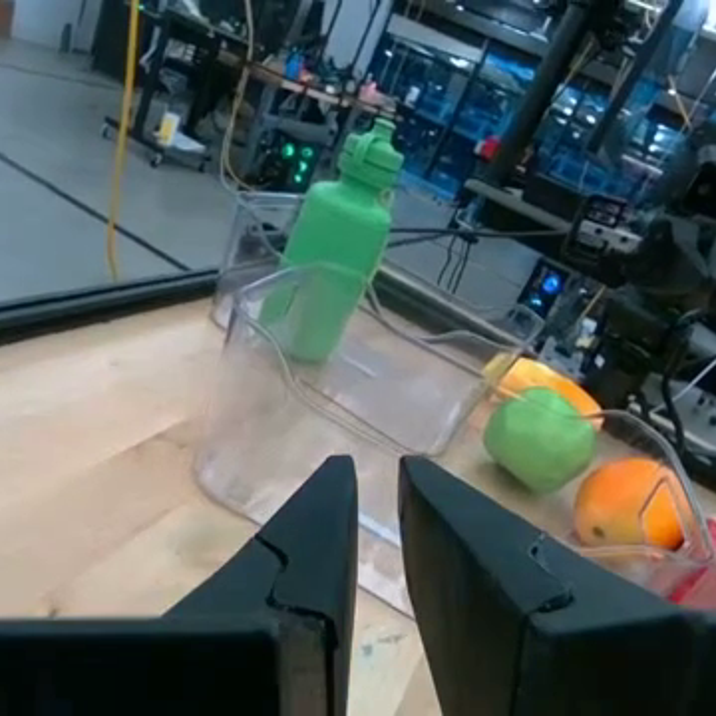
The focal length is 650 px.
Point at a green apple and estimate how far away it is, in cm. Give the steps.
Position in the image: (539, 438)
Endpoints: (498, 407), (582, 471)
Size in the image = √((582 − 498)² + (471 − 407)²) = 106 px
Real size ≈ 7.5 cm
Depth = focal length × real size / size in the image = 650 × 7.5 / 106 = 46.0 cm
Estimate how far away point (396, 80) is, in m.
4.228
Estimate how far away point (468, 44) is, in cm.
400.8
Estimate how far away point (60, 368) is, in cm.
41.3
